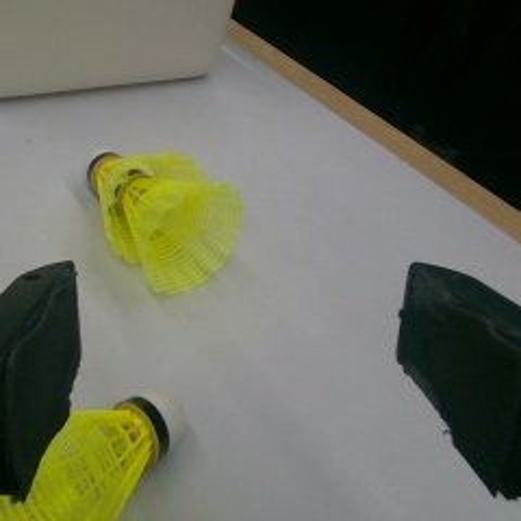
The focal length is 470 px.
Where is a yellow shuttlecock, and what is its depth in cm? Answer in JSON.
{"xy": [192, 207], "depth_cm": 26.7}
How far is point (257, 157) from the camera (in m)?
0.373
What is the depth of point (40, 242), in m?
0.260
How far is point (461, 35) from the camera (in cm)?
127.7
